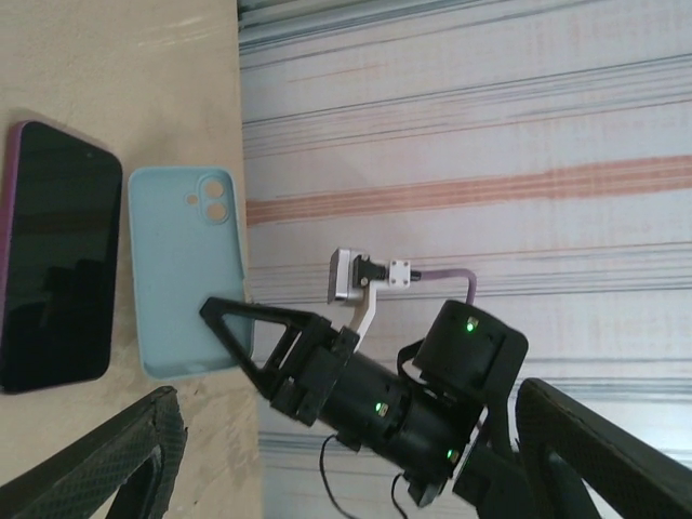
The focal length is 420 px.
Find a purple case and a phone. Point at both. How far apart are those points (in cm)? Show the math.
Purple case: pixel (15, 132), depth ≈ 22.3 cm
Phone: pixel (63, 183), depth ≈ 24.6 cm
Gap in the image plane ≈ 2.5 cm
Depth gap = 24.6 − 22.3 = 2.3 cm
Total distance = √(gap in the image plane² + depth gap²) = √(2.5² + 2.3²) = 3.4 cm
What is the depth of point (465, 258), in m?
0.485
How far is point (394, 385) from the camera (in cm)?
29.1
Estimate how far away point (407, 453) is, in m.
0.282
